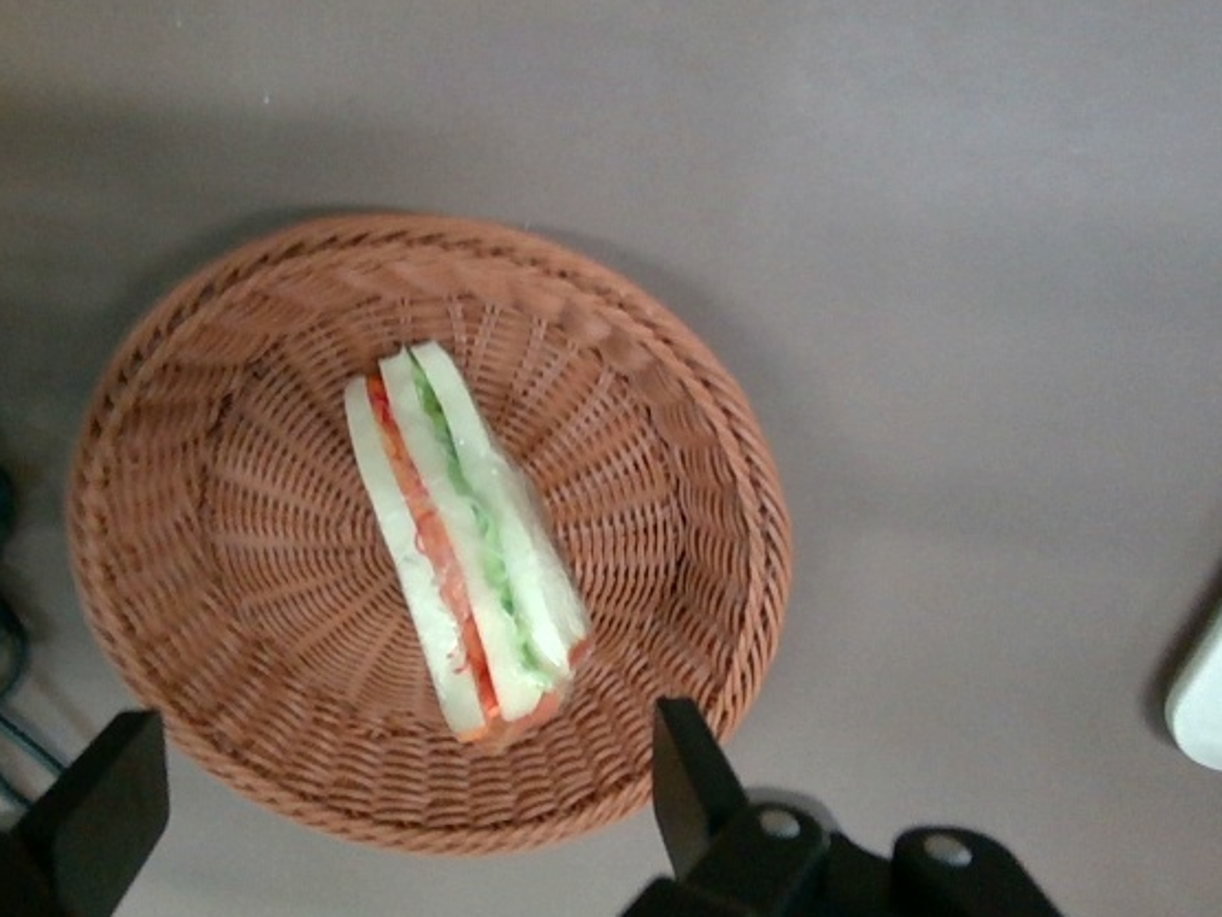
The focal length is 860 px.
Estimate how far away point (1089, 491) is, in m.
0.373
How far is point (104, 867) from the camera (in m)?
0.121
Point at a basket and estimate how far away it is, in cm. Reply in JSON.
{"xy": [238, 579], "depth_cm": 40.0}
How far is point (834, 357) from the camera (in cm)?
35.9
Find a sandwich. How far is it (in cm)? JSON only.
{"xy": [486, 583], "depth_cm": 28.7}
